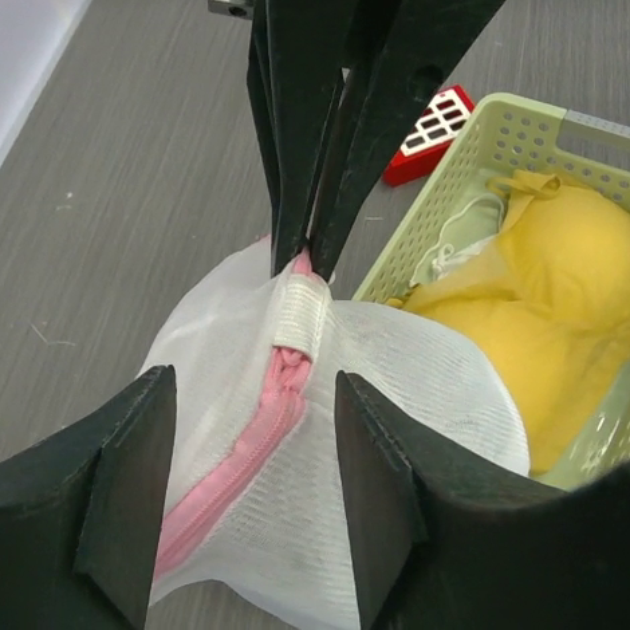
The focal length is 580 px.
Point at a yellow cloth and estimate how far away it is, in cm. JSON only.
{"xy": [569, 288], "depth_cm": 42.7}
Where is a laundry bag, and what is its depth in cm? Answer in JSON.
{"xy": [260, 341], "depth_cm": 16.6}
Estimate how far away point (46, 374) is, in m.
0.54
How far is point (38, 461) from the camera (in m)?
0.09
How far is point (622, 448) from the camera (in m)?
0.39
